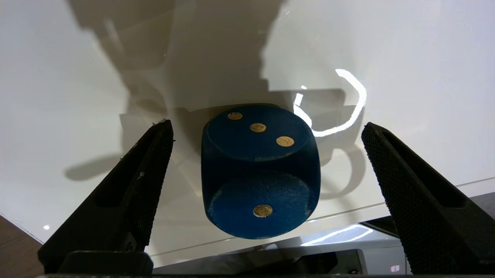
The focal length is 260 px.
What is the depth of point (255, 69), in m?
0.129
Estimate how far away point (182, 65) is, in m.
0.125
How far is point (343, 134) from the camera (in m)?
0.156
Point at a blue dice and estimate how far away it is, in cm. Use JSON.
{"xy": [260, 160], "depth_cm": 10.0}
